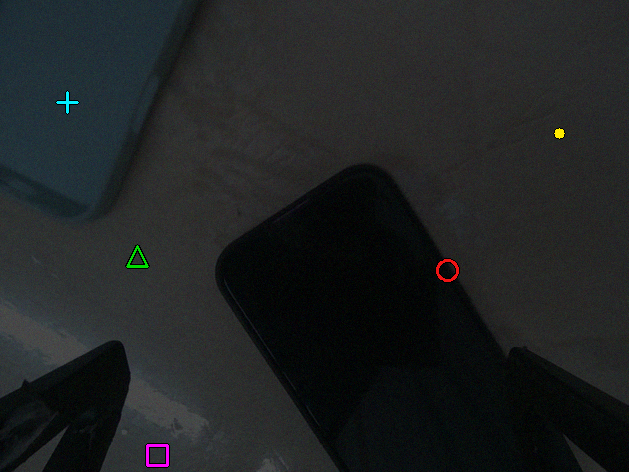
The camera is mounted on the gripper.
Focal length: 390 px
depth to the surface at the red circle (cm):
13.7
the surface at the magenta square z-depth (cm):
15.5
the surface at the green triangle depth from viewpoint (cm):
15.1
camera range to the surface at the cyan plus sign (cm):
14.8
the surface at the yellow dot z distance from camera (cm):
14.4
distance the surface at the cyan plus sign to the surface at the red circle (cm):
15.6
